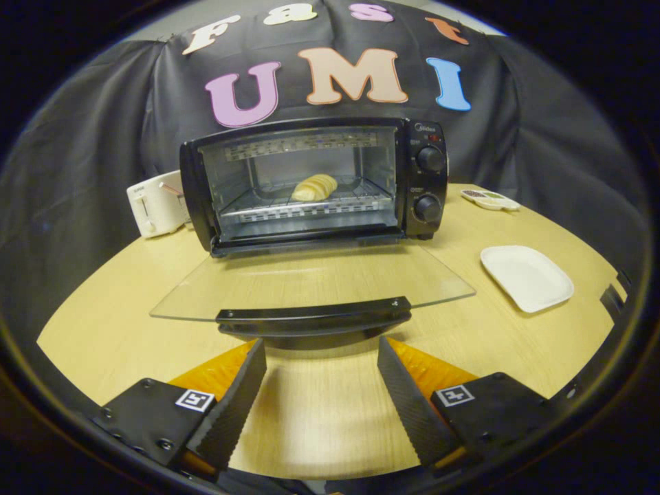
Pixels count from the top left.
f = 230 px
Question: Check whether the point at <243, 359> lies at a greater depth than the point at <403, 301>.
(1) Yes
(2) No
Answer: 2

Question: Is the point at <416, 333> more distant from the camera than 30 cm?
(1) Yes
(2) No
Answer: 2

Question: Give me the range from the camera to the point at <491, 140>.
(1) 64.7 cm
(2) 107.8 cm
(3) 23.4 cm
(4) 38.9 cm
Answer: 1

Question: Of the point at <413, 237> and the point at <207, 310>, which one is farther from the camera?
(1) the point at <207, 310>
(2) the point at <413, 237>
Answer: 2

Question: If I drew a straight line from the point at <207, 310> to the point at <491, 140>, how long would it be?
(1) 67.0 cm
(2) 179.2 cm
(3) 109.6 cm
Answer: 3

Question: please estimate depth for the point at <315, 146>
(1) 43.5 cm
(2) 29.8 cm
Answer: 2

